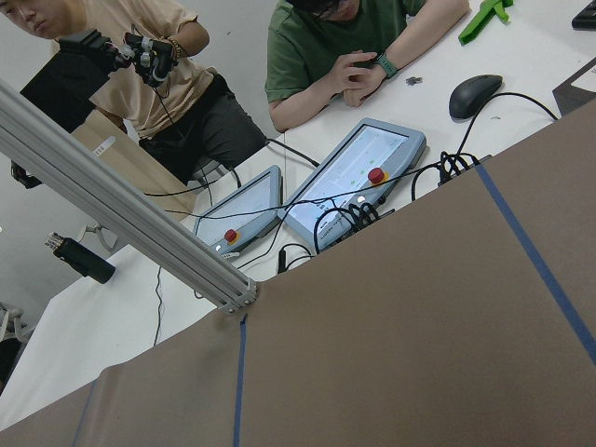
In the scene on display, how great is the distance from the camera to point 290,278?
2.155 feet

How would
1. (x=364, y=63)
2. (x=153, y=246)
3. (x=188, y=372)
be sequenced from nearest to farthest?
1. (x=153, y=246)
2. (x=188, y=372)
3. (x=364, y=63)

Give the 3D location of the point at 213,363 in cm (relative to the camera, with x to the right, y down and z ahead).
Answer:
(-12.8, 21.3, 64.8)

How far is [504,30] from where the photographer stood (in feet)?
2.935

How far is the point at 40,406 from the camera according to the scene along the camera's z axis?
116.6 cm

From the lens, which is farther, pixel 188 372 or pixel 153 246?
pixel 188 372

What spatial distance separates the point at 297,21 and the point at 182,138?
2.132ft

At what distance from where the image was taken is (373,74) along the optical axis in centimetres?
105.1

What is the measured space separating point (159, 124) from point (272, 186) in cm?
76.3

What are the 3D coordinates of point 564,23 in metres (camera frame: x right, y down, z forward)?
(0.490, -0.366, 0.790)

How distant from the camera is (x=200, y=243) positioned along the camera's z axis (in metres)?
0.615

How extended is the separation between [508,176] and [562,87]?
19.8 cm

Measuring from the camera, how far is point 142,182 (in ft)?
4.192

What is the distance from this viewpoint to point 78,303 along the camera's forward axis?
148.4cm

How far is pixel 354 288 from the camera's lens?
0.564m

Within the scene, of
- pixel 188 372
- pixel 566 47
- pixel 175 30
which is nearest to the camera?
pixel 188 372

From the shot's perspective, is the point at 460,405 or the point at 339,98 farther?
the point at 339,98

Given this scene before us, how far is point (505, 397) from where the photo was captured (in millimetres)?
371

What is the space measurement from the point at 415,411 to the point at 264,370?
224 millimetres

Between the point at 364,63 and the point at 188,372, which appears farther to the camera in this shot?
the point at 364,63

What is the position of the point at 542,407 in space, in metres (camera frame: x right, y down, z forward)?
(0.198, 0.151, 0.349)

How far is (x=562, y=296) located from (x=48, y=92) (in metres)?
1.190

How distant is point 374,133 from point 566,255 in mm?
544
